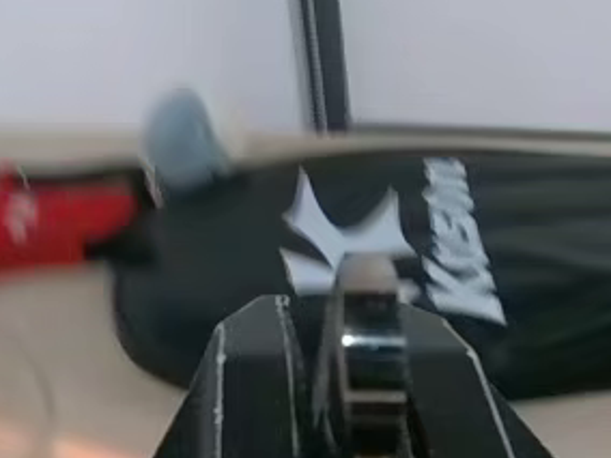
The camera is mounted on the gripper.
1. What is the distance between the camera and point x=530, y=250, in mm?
Looks like 414 millimetres.
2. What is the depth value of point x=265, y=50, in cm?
Maybe 84.6 centimetres.
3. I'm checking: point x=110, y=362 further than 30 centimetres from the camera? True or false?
True.
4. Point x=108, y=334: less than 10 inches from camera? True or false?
False.
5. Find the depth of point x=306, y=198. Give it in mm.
The depth is 501 millimetres.
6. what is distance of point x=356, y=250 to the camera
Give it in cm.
The depth is 44.3 centimetres.
